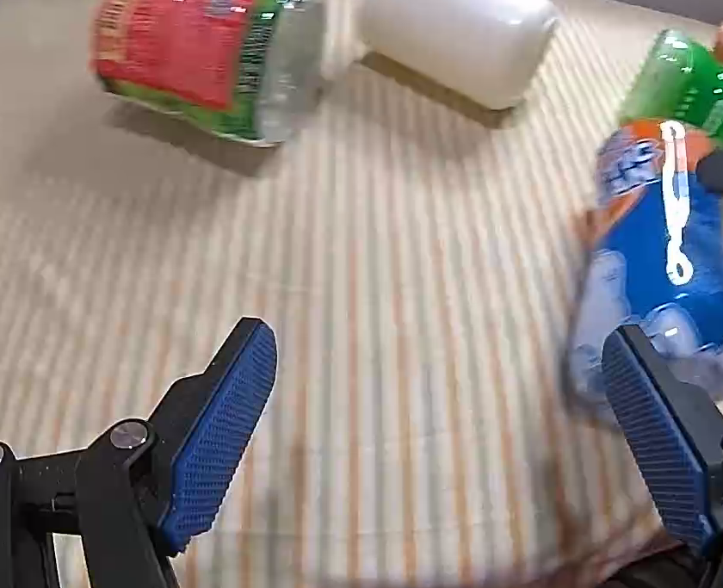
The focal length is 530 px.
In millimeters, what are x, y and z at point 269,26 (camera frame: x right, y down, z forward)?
(-38, -102, 186)

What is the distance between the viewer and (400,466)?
178 mm

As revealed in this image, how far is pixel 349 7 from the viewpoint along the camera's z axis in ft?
1.046

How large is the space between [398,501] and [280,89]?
0.568 ft

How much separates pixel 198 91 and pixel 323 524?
0.169 meters

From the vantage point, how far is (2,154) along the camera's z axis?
0.742 feet

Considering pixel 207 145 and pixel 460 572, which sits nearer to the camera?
pixel 460 572

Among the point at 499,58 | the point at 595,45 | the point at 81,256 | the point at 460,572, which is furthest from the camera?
the point at 595,45

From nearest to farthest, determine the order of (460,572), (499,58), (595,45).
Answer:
(460,572), (499,58), (595,45)

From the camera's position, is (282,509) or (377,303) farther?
(377,303)

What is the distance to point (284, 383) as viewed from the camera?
190 millimetres

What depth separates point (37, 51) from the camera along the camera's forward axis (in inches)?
10.63

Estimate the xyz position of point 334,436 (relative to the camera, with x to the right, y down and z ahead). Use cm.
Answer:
(-1.0, 5.0, 18.2)

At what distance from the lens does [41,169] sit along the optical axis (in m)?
0.224

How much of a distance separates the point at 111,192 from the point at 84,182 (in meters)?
0.017

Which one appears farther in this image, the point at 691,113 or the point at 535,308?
the point at 691,113

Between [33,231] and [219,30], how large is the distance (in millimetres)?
123

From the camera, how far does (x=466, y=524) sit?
0.168m

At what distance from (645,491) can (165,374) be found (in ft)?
0.601

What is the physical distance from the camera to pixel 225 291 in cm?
20.6

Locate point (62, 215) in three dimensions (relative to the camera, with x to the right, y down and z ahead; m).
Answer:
(-0.138, -0.029, 0.213)

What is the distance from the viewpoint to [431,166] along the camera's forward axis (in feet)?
0.815

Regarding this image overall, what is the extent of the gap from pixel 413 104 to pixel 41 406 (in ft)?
0.762
